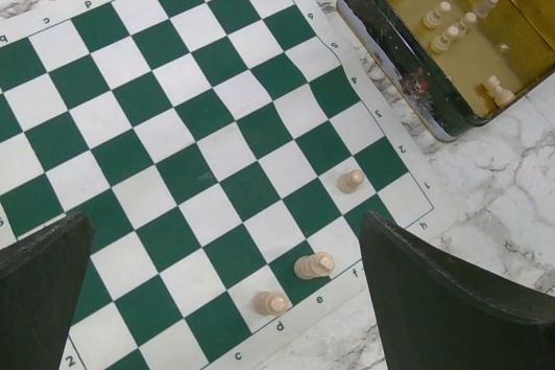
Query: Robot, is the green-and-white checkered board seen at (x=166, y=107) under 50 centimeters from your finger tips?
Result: yes
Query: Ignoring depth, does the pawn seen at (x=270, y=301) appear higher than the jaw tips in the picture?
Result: no
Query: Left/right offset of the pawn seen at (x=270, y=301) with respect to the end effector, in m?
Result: right by 0.024 meters
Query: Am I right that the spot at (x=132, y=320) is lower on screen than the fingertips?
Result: yes
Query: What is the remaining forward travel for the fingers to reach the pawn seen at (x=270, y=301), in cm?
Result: 4.1 centimeters
